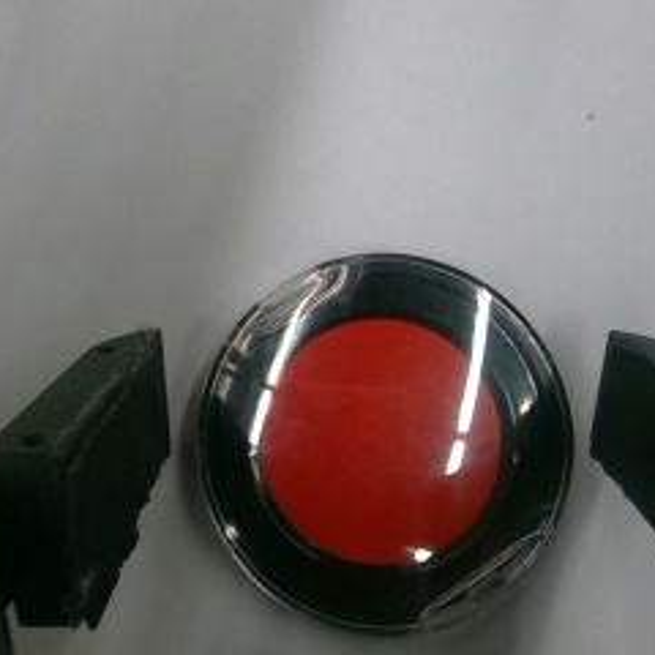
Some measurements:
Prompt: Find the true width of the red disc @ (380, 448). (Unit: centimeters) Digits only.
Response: 4.1

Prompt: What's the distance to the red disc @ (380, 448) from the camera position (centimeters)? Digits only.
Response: 10.1

